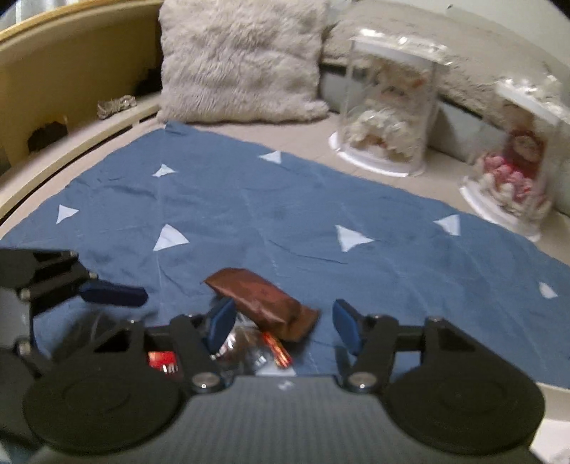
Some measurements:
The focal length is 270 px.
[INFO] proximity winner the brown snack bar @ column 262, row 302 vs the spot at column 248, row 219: the brown snack bar @ column 262, row 302
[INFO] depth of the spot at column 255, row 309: 7 inches
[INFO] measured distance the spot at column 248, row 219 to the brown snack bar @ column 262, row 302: 5 inches
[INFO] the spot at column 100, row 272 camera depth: 9 inches
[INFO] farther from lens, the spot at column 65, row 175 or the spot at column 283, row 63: the spot at column 283, row 63
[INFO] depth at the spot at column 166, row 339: 3 inches
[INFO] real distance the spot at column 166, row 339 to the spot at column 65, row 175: 18 inches
